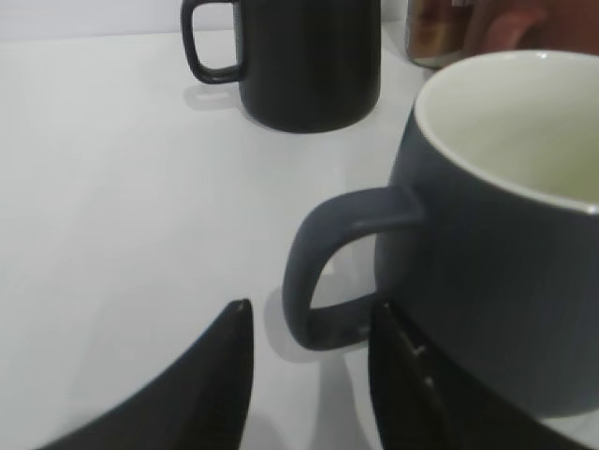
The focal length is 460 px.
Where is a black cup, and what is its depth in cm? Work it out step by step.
Position in the image: (306, 72)
Edges: (190, 66), (379, 66)
Apparent size = 379 - 190 = 189 px
Real size ~ 11.1 cm
Distance = focal length * real size / apparent size = 460 * 11.1 / 189 = 27.0 cm
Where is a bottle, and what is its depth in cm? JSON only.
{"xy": [437, 22], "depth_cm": 31.1}
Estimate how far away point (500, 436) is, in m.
0.063
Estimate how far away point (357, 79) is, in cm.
26.1
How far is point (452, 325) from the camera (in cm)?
12.1
